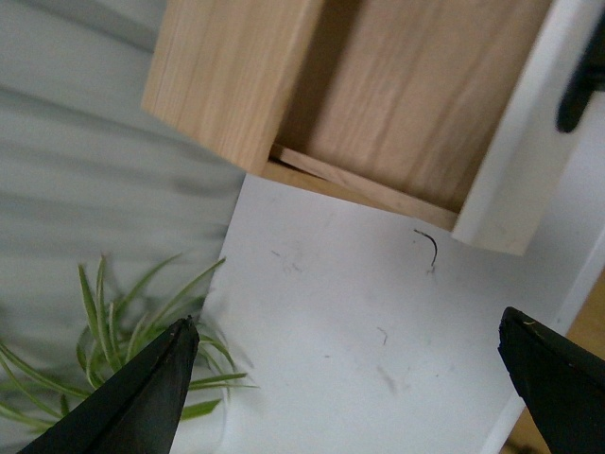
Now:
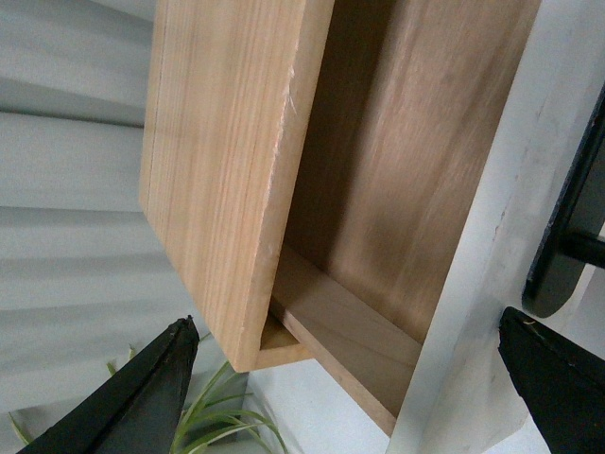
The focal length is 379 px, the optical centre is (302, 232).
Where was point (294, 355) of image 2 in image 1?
[287, 177]
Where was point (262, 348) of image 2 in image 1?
[268, 162]
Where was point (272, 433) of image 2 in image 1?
[222, 355]
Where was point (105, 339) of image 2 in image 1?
[80, 242]
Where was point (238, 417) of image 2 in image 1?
hidden
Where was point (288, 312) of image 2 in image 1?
[287, 149]
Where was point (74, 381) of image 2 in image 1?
[45, 277]
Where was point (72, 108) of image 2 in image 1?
[93, 17]
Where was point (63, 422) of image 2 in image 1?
on the gripper
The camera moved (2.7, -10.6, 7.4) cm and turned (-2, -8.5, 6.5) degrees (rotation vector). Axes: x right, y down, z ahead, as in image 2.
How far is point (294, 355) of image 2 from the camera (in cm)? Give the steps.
Match in image 1: (287, 177)
Lens distortion: small
Corrected for the turn = (287, 177) rotated by (2, 8.5, -6.5) degrees = (336, 162)
Parallax in y = 162 - 355 = -193 px
Pixels from centre = 162 - 232 = -70 px
Depth = (focal length * move down - pixels from centre * move ahead) / parallax = (379 * (-10.6) - (-70) * 7.4) / (-193) = (-4017.4 - (-518)) / (-193) = -3499.4 / (-193) = 18.1 cm
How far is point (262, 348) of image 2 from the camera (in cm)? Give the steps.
Match in image 1: (268, 162)
Lens distortion: small
Corrected for the turn = (268, 162) rotated by (2, 8.5, -6.5) degrees = (316, 150)
Parallax in y = 150 - 348 = -198 px
Pixels from centre = 150 - 232 = -82 px
Depth = (focal length * move down - pixels from centre * move ahead) / parallax = (379 * (-10.6) - (-82) * 7.4) / (-198) = (-4017.4 - (-606.8)) / (-198) = -3410.6 / (-198) = 17.2 cm
